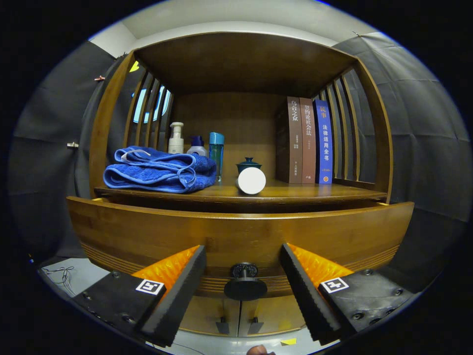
What gripper opening do I need for the white cylinder @ 251,180? Reply in plain English. My estimate is 0.038 metres.
From this vantage point, how far off is the blue towel @ 152,170? Reply in plain English. About 0.209 metres from the camera.
How far is the white cylinder @ 251,180 from where the picture was taken? Reply in plain English. 0.209 metres or so.
